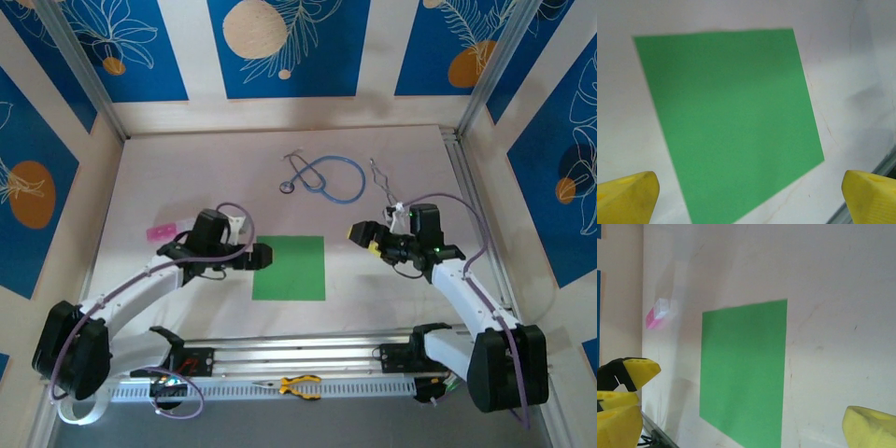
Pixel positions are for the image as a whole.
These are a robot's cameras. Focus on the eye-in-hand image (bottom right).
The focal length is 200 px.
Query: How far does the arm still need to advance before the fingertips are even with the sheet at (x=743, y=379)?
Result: That'd be 16.1 centimeters.
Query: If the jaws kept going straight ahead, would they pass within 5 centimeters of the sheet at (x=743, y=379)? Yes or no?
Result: No.
